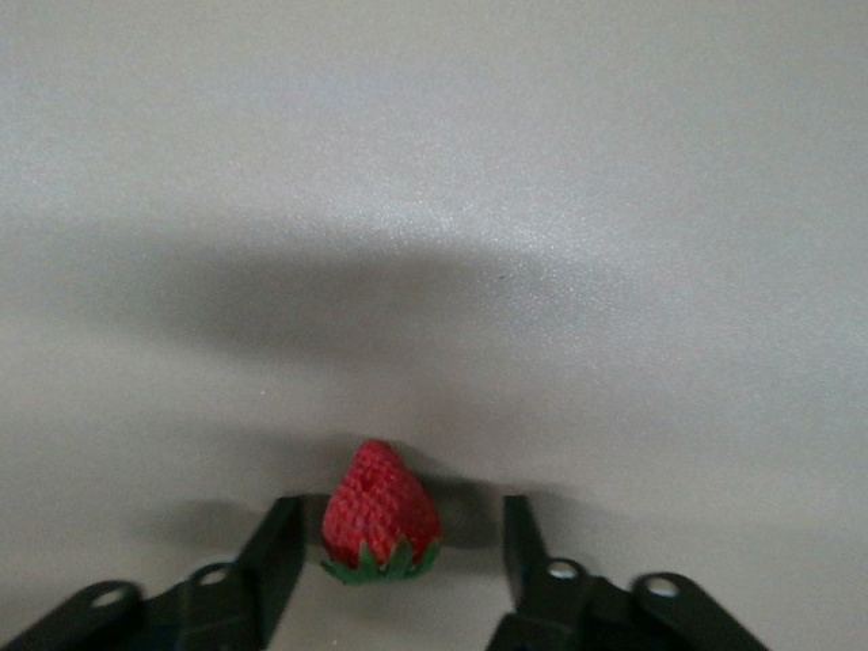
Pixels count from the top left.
Q: What does the strawberry measure across (millimetres)? A rough figure will do.
A: 30 millimeters
Q: Compute the depth of the strawberry in camera coordinates. [millimetres] A rough figure will do.
A: It's roughly 131 millimeters from the lens.
